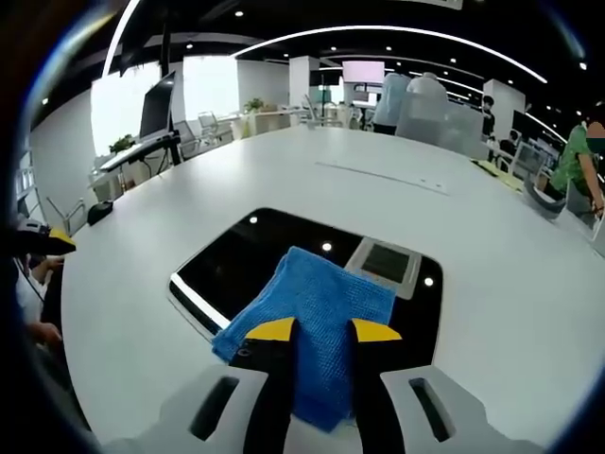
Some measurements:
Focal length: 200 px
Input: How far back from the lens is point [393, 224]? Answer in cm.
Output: 24.0
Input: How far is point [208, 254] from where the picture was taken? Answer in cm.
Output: 19.3
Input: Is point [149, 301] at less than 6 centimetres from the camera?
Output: no
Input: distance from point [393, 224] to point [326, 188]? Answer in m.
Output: 0.132
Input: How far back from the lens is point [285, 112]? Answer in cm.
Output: 363.1
